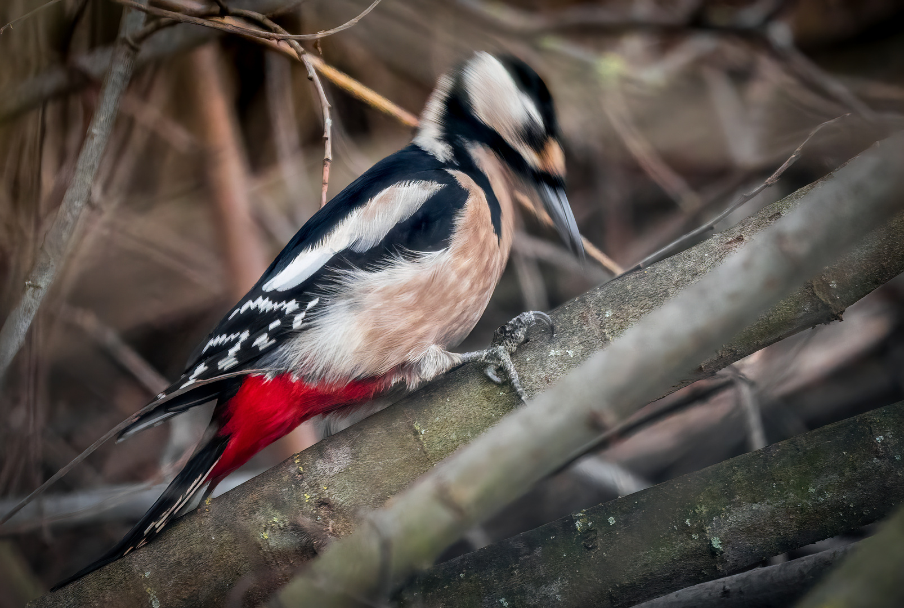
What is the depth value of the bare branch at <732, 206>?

9.5 inches.

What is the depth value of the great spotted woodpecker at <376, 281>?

10.7 inches.

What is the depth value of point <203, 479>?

10.0 inches.

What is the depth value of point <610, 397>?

6.4 inches.

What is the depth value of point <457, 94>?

12.2 inches.

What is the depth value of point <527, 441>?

6.4 inches.

